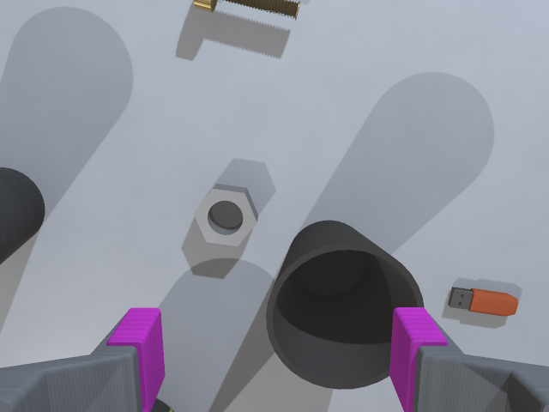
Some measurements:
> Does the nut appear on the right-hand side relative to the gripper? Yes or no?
No.
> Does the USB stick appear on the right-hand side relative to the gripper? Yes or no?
Yes.
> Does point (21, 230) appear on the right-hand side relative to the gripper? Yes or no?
No.
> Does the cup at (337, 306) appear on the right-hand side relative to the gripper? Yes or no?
Yes.
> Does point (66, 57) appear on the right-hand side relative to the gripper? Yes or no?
No.
